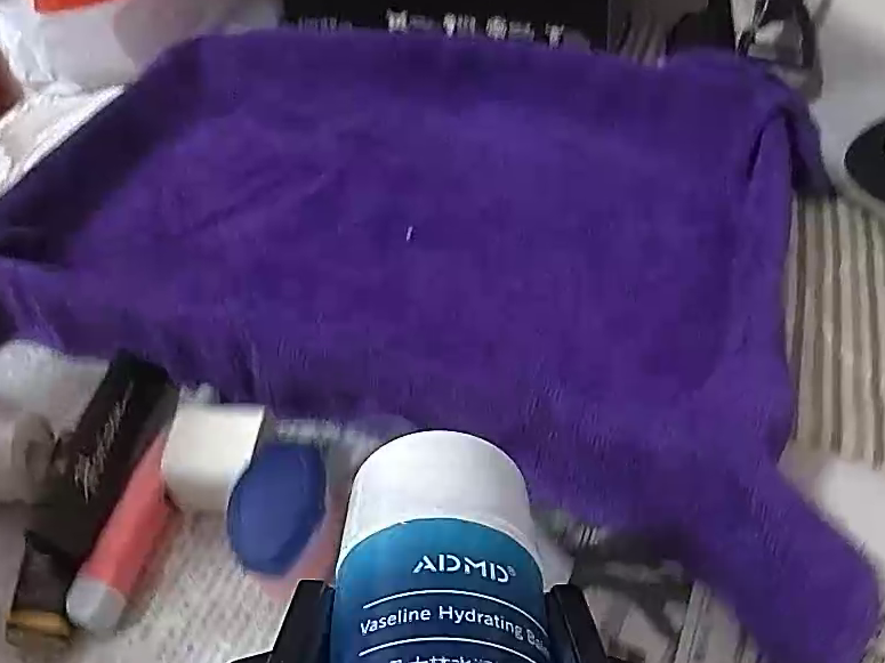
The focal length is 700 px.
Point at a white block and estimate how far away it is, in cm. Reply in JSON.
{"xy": [214, 452], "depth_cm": 19.0}
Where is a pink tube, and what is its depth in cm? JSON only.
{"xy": [128, 548], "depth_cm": 19.2}
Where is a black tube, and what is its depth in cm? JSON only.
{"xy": [94, 470], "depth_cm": 20.3}
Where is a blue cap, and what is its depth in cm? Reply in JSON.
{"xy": [276, 504], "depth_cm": 16.9}
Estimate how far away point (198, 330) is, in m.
0.206
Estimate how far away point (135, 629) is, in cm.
18.7
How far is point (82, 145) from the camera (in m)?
0.308
